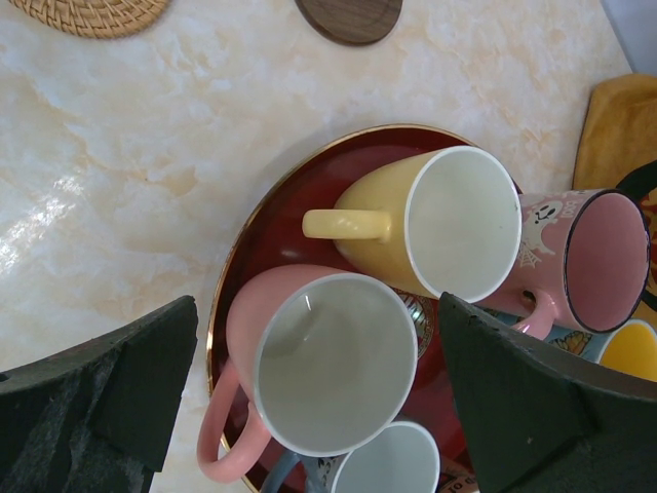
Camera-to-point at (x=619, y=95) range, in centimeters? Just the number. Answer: 39.3
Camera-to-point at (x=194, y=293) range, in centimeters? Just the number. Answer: 25.1
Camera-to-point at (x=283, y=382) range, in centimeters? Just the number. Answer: 22.5
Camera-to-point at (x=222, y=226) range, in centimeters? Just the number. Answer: 25.6
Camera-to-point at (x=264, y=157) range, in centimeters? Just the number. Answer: 26.4
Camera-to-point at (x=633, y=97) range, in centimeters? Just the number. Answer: 39.7
